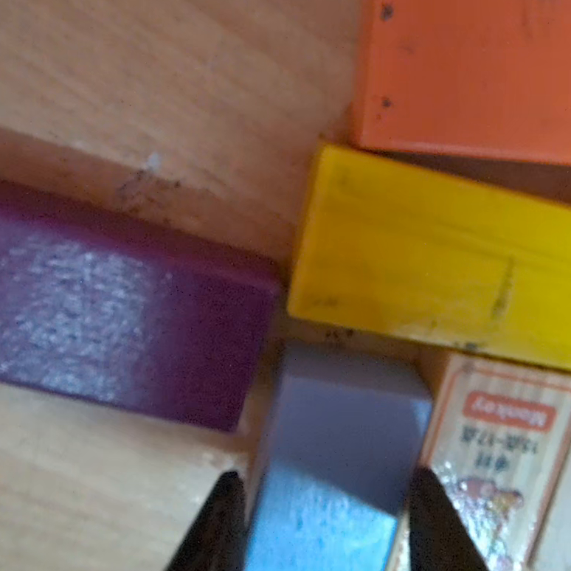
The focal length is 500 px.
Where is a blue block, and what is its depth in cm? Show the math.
Location: (347, 422)
Endpoints: (256, 498), (394, 533)
Apparent size = √((394 − 256)² + (533 − 498)²) = 142 px
True size ≈ 2.7 cm
Depth = focal length × true size ÷ apparent size = 500 × 2.7 ÷ 142 = 9.5 cm
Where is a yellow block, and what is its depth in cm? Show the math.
Location: (441, 259)
Endpoints: (438, 344), (477, 182)
Apparent size = √((477 − 438)² + (344 − 182)²) = 167 px
True size ≈ 2.8 cm
Depth = focal length × true size ÷ apparent size = 500 × 2.8 ÷ 167 = 8.4 cm
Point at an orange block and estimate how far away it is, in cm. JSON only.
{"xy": [530, 66], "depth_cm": 8.3}
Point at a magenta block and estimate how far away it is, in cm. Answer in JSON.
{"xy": [47, 293], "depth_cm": 8.1}
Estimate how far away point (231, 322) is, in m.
0.086
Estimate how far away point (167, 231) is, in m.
0.092
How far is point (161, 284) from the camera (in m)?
0.083
